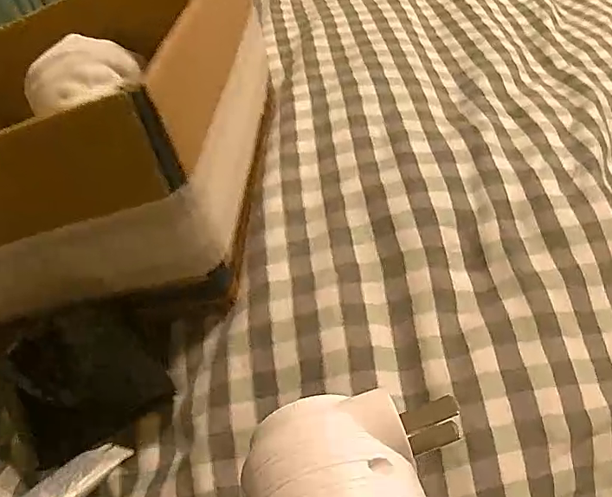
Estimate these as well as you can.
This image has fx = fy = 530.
What's the z-distance of pixel 123,282 from the camera, in inches? Round it.
Answer:
8 in.
Where along the depth axis is pixel 351,479, counting from the camera, in inches? Round it.
Answer:
4 in.
Work out how far pixel 273,462 is from the camera's viewpoint. Use inches. Round it.
Answer:
4 in.
Give the depth of pixel 146,292 relative to the camera. Use inches. Round it.
Answer:
8 in.
Compute the depth of pixel 248,384 in camera coordinates. Use inches. Round it.
Answer:
8 in.
